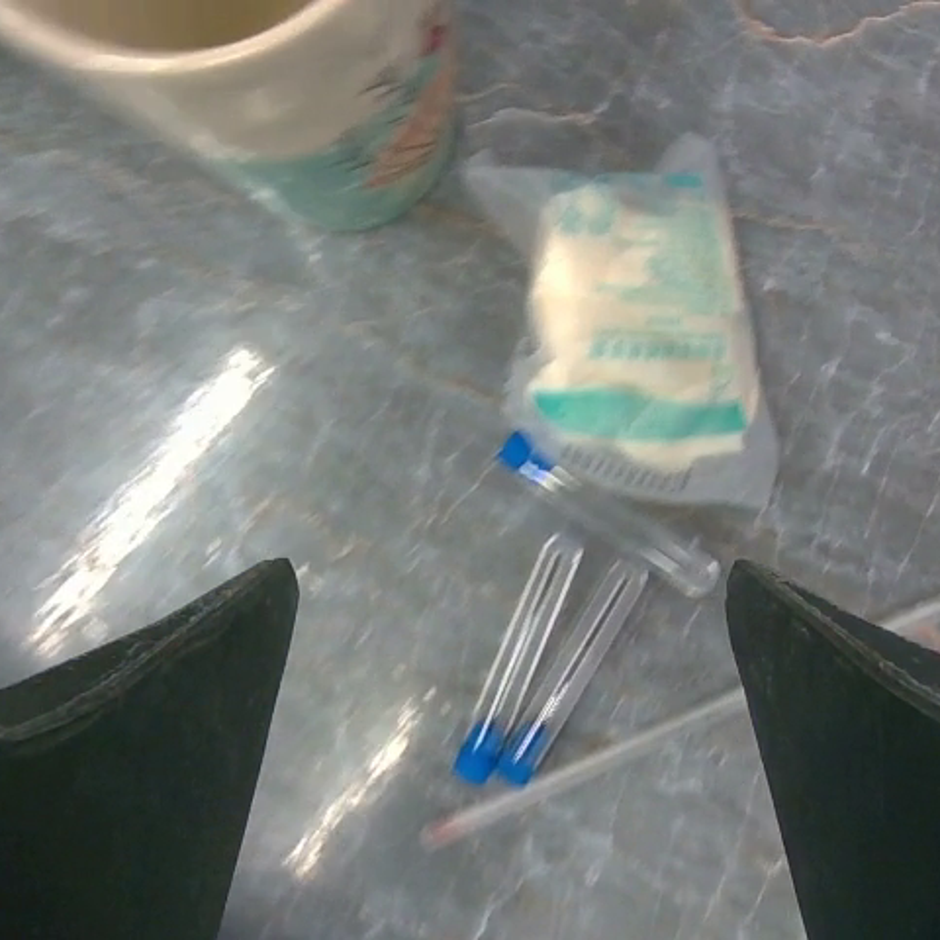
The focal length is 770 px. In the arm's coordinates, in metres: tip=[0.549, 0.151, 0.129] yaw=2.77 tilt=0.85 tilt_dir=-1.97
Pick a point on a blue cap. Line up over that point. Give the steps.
Blue cap: at (480, 749)
Spot straight below the gripper: (500, 528)
Offset right in the image: about -0.007 m
Offset up in the image: about -0.073 m
Image right, in the arm's axes = (cos(yaw), sin(yaw)) = (cos(2.77), sin(2.77)) = (-0.932, 0.363)
Image up, in the arm's axes = (-sin(yaw), cos(yaw)) = (-0.363, -0.932)
Move = offset right * image right + offset up * image up = -0.007 * (-0.932, 0.363) + (-0.073) * (-0.363, -0.932) = (0.033, 0.065) m
Goal = tip + move = (0.549, 0.151) + (0.033, 0.065) = (0.582, 0.216) m
Length of the move = sqrt(0.033^2 + 0.065^2) = 0.073 m
Lined up before moving (within 0.02 m)? 0.073 >= 0.02, so no
